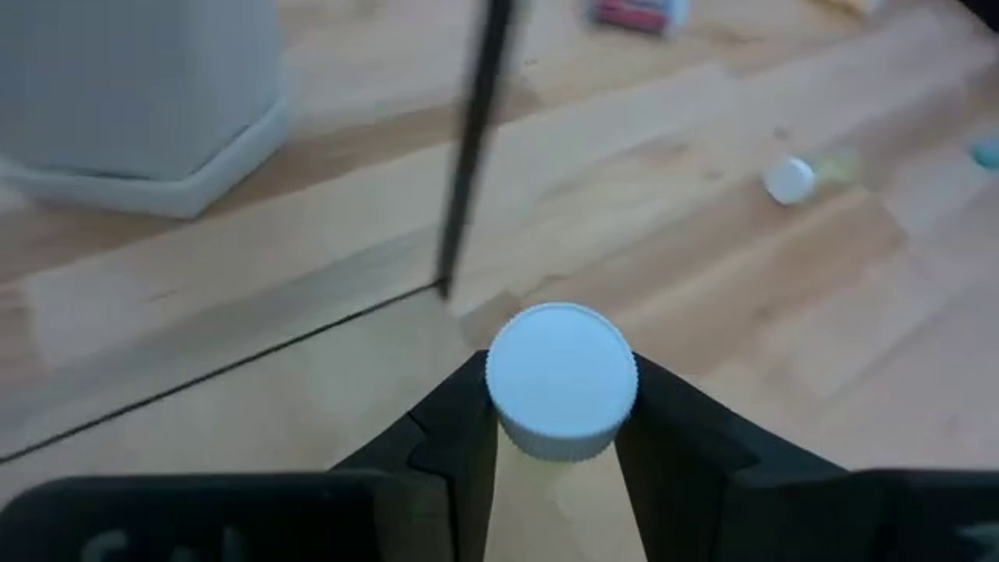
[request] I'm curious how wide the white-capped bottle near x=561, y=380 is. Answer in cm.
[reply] The real-world width of the white-capped bottle near x=561, y=380 is close to 2.6 cm.
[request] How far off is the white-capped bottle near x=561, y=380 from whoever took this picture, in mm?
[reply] The z-distance from the camera to the white-capped bottle near x=561, y=380 is 84 mm.
